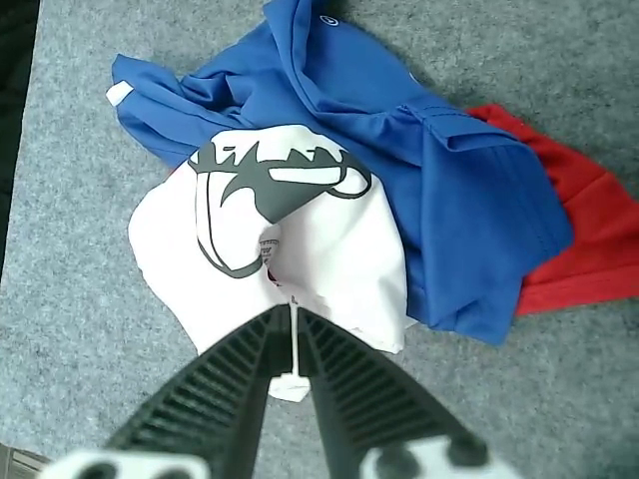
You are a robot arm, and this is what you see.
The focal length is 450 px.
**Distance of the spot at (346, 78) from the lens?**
About 10 inches

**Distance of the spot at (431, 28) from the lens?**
About 11 inches

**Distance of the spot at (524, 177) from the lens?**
About 9 inches

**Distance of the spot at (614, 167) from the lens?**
About 10 inches

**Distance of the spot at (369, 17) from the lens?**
About 12 inches

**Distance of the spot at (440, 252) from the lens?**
About 9 inches

